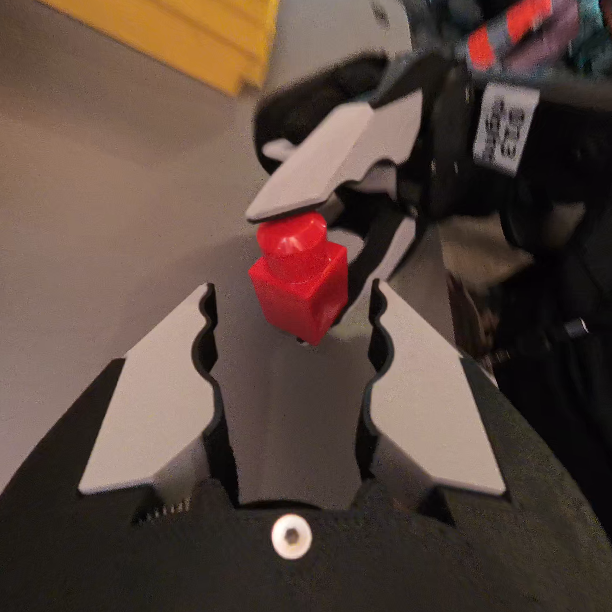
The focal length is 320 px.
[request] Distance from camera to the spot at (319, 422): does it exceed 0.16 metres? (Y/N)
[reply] Y.
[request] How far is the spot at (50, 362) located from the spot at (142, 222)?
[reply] About 0.122 metres.
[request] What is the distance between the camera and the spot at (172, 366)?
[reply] About 0.085 metres.
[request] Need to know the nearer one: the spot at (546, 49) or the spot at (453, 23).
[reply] The spot at (546, 49).
